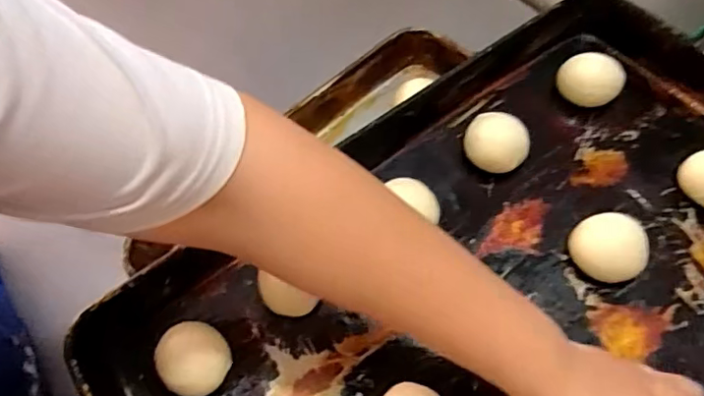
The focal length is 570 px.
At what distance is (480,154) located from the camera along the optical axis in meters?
0.52

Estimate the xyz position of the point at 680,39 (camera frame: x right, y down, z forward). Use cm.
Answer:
(30.9, -15.0, 54.9)

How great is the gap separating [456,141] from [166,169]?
34.9 cm

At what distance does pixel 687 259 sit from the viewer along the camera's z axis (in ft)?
1.60

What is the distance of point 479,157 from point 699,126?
0.21 metres

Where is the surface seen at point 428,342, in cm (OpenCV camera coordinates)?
(4.3, 8.2, 33.4)

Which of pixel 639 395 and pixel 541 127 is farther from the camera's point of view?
pixel 541 127

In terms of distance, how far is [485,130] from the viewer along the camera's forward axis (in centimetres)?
51.3

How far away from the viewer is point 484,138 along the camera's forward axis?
0.51 m

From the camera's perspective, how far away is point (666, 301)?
0.47 metres

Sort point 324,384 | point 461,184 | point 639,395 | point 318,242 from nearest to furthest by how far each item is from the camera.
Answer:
point 318,242 → point 639,395 → point 324,384 → point 461,184

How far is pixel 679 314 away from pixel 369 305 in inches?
11.21

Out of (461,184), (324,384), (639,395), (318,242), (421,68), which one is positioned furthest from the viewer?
(421,68)

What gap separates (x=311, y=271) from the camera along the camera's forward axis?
12.17 inches

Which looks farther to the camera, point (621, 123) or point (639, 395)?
point (621, 123)

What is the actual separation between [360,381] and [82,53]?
318 millimetres

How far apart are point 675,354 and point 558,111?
236 millimetres

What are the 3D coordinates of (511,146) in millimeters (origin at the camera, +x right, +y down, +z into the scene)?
(140, -46, 509)

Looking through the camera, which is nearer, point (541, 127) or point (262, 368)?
point (262, 368)

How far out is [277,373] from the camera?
1.467 feet

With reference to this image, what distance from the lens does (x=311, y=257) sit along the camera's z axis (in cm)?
30.2

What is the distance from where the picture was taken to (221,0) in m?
1.01

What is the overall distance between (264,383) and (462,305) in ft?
0.65
